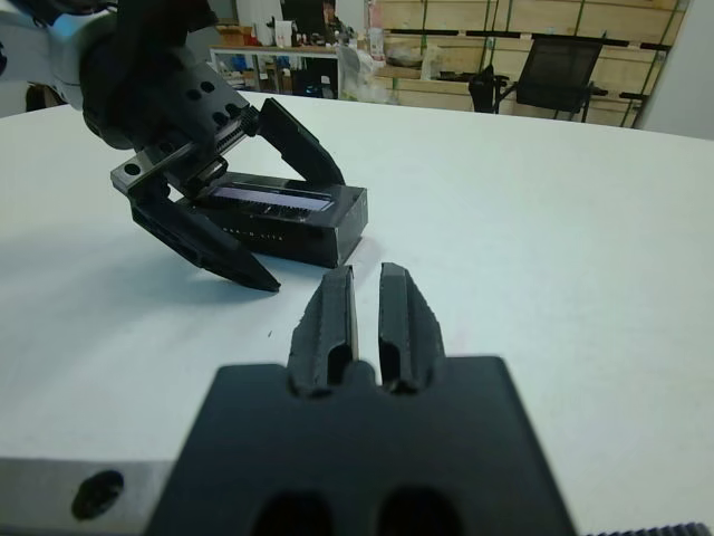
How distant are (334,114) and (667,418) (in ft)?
1.979

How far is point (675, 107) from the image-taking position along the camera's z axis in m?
1.835

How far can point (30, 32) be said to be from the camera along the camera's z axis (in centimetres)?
16.4

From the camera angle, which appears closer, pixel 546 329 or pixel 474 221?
pixel 546 329

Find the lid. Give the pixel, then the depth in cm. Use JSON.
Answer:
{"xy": [292, 216], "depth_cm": 20.4}

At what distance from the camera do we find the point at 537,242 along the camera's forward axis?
24.5 cm

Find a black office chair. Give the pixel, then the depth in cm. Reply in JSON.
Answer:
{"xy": [569, 73], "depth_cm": 184.9}

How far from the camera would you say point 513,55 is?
215.9 cm

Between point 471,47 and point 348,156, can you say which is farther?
point 471,47

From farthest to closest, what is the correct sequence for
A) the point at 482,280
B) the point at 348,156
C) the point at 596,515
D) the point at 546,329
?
1. the point at 348,156
2. the point at 482,280
3. the point at 546,329
4. the point at 596,515

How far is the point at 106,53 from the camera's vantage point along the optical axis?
0.553ft

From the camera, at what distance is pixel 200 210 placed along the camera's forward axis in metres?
0.219

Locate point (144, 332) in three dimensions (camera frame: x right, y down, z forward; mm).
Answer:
(-109, 22, 161)

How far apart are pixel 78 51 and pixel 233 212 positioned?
0.367 feet

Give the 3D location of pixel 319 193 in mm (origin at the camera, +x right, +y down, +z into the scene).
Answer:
(-33, -62, 222)

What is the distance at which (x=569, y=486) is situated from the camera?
0.366 ft

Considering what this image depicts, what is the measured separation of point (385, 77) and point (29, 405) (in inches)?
116.39

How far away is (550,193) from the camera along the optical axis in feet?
1.066

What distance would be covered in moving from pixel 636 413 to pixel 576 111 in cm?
233.0
